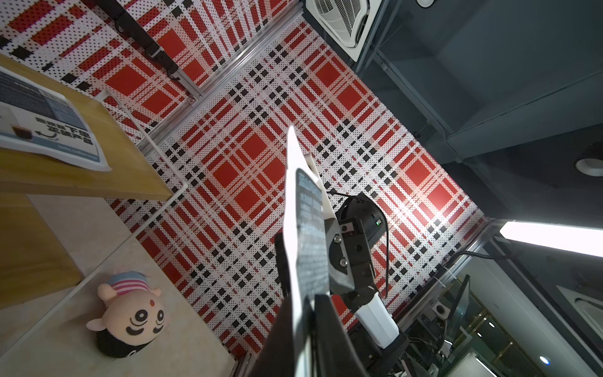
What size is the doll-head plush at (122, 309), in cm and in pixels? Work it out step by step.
Actual size ≈ 14.8 cm
Edges: (104, 283), (147, 344)
Size in the image = √((147 − 104)² + (344 − 283)²) = 75 px
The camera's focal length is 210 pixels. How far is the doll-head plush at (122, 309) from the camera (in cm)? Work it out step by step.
Distance = focal length × actual size / size in the image = 210 × 14.8 / 75 = 41.4 cm
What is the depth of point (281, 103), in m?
0.791
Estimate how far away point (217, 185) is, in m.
0.769
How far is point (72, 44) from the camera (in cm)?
43.1
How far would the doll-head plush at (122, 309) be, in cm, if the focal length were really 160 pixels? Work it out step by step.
Distance = focal length × actual size / size in the image = 160 × 14.8 / 75 = 31.6 cm
